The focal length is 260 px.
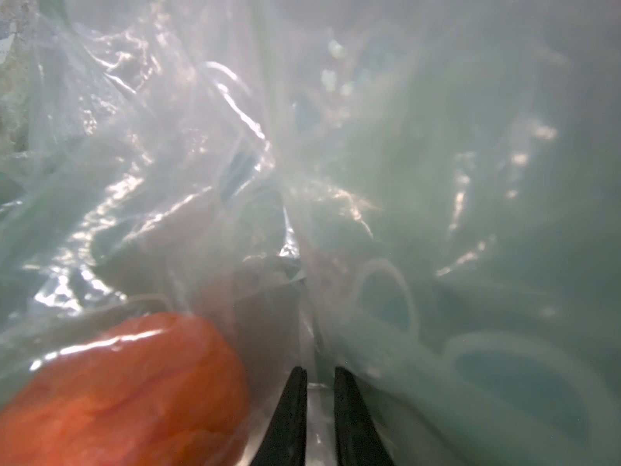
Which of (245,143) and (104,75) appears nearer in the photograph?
(245,143)

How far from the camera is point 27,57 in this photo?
0.398 feet

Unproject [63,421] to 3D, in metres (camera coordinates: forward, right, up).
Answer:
(0.064, -0.060, -0.042)

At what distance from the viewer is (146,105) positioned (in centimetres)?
9.9

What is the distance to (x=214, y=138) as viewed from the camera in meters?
0.088

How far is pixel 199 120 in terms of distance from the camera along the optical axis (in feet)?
0.295

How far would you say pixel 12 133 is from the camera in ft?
0.381

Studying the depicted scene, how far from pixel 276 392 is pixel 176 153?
92 mm

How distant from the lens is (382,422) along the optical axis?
9.6 cm

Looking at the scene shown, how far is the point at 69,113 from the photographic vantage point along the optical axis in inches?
4.45

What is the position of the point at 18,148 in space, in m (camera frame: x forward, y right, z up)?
(0.114, -0.126, 0.034)

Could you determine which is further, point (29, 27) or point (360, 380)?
point (29, 27)

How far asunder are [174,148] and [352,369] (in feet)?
0.324

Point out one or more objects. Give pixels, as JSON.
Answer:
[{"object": "orange", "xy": [116, 392]}]

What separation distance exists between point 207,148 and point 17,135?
98mm

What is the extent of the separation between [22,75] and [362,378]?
19.3 centimetres

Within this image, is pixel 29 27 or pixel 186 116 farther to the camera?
pixel 29 27

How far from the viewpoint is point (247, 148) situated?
0.084 metres
